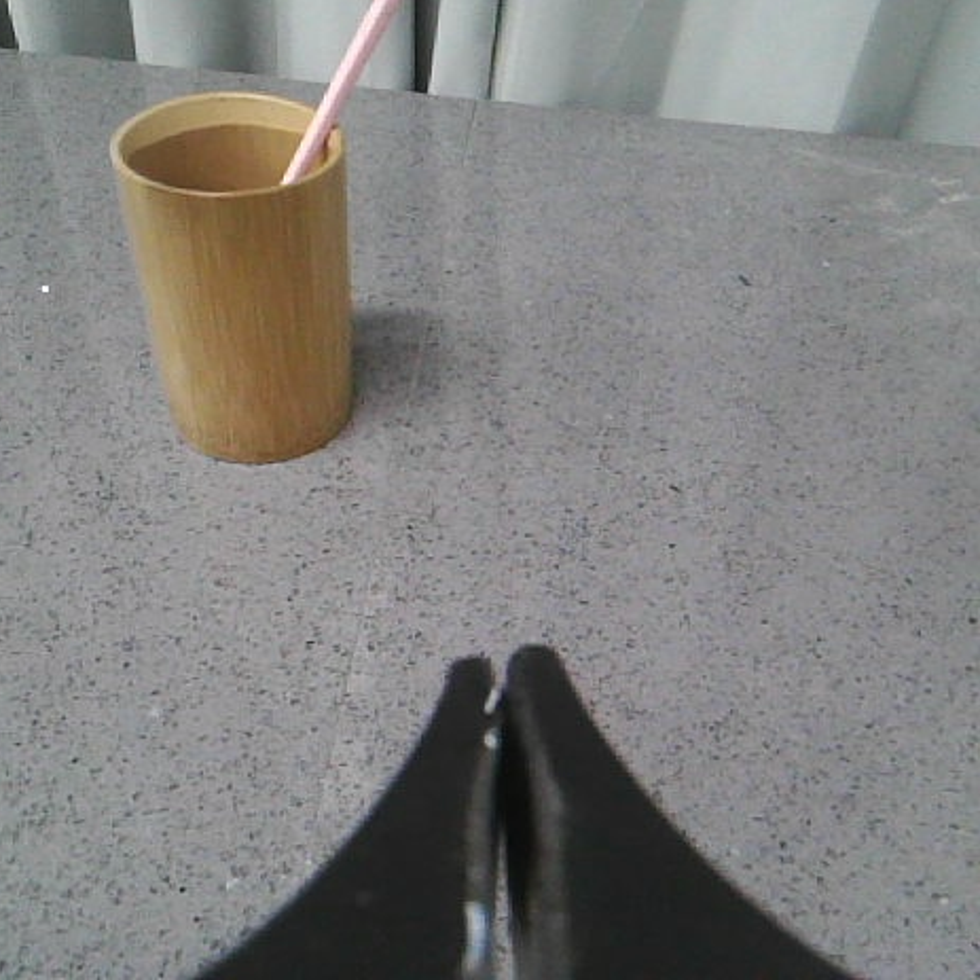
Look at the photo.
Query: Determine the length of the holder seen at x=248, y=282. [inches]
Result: ~5.8in.
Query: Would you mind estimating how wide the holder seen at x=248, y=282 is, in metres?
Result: ~0.077m.
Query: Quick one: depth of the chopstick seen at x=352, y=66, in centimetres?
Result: ~38.5cm.
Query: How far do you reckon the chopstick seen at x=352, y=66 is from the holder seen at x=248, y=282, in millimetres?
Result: ~89mm.
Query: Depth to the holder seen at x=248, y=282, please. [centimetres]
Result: ~37.5cm.
